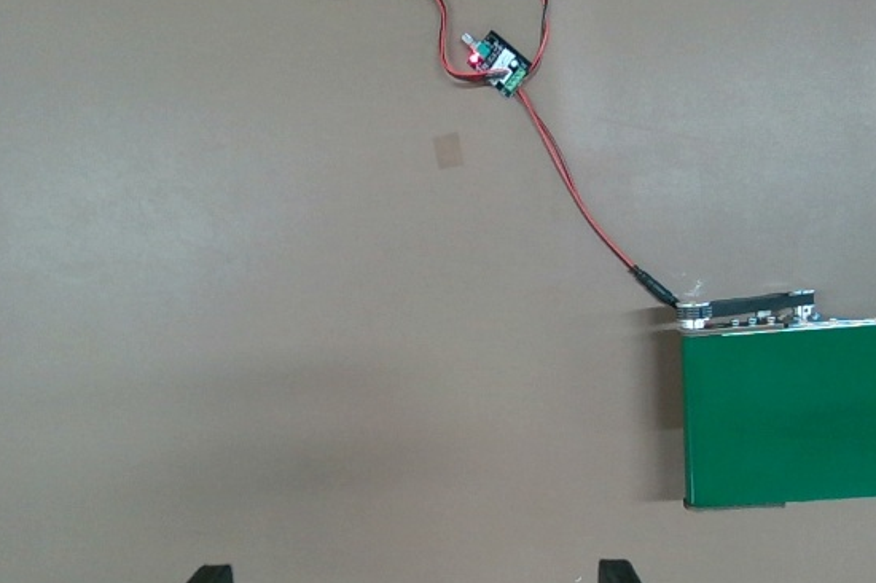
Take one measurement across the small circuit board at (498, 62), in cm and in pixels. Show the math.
Real size ~ 6.6 cm
Opposite edges: (465, 35), (522, 82)
Size in pixels = sqrt((522 - 465)**2 + (82 - 35)**2) = 74 px
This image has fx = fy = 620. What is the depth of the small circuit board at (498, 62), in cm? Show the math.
Depth = focal length * real size / size in pixels = 620 * 6.6 / 74 = 55.3 cm
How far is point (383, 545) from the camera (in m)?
0.629
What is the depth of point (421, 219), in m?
0.576
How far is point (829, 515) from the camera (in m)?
0.589
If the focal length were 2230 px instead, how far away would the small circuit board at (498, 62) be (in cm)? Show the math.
Depth = focal length * real size / size in pixels = 2230 * 6.6 / 74 = 198.9 cm
